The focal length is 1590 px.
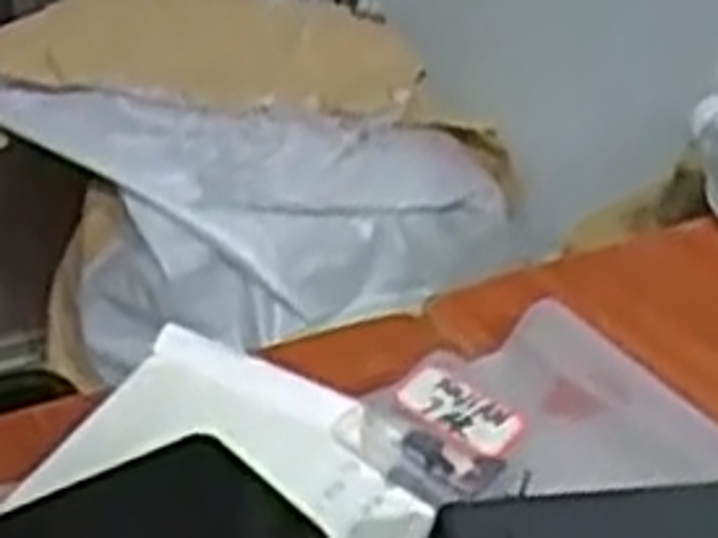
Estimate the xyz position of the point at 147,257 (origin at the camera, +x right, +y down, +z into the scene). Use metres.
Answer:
(-0.162, -0.009, 1.220)

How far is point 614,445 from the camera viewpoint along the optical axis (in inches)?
25.19

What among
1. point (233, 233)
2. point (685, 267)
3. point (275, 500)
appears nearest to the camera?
point (275, 500)

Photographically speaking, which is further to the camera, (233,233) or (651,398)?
(233,233)

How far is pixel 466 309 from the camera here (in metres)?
0.73

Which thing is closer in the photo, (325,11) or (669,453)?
(669,453)

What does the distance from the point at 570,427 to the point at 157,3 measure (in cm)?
66.1

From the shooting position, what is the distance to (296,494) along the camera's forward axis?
23.52 inches

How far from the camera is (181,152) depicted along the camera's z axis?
1.18 meters

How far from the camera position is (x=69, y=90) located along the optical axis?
3.853 ft

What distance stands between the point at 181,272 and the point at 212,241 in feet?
0.12

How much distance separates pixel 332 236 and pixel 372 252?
3.7 centimetres

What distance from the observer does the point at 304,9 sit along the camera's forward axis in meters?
1.22

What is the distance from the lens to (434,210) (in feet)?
4.13

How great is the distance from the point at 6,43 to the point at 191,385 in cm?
60.6

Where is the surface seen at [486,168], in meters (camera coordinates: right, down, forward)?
(0.100, -0.080, 1.292)

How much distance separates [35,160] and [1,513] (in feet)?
2.41

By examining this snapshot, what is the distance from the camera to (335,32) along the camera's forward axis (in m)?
1.22

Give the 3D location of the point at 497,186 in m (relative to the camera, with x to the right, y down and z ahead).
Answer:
(0.109, -0.066, 1.306)

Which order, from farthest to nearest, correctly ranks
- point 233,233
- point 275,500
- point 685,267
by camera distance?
point 233,233 → point 685,267 → point 275,500

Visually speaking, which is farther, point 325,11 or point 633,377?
point 325,11

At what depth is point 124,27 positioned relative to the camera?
117.0 cm

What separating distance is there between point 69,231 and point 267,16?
0.27 m
